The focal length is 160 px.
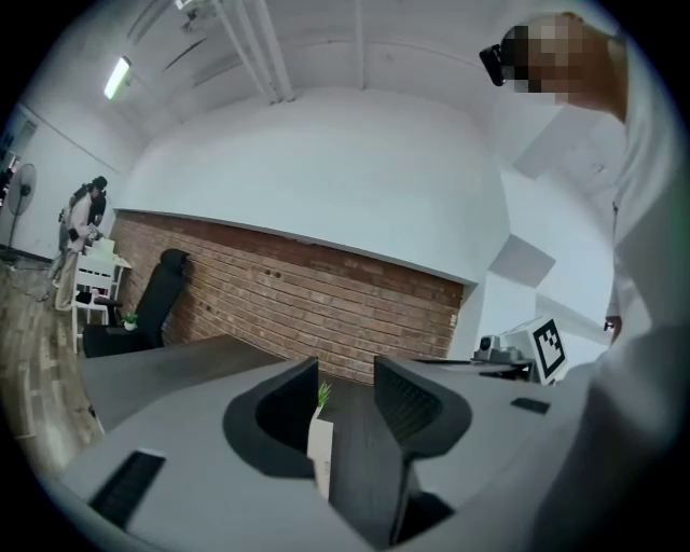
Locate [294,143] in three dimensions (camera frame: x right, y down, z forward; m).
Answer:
(-0.350, -0.914, 0.906)

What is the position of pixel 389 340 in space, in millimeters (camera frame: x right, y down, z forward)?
(232, 337, 814)

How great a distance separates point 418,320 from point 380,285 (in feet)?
0.947

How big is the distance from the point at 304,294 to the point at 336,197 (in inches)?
21.83

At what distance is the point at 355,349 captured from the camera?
0.816 meters

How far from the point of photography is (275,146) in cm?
92.0

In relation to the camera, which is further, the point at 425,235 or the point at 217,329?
the point at 217,329

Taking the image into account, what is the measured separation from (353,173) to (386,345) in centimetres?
96.9

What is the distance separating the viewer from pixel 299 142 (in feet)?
2.970

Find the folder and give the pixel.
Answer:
(320, 452)

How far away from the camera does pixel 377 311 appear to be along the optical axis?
2.766 feet

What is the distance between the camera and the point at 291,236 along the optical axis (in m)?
0.849

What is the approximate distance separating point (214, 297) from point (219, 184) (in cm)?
80.0

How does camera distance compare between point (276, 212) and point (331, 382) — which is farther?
point (276, 212)

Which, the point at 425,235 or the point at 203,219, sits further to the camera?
the point at 203,219

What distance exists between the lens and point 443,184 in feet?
2.556

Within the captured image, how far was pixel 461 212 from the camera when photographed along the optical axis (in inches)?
29.44

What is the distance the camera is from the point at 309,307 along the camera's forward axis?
2.843ft
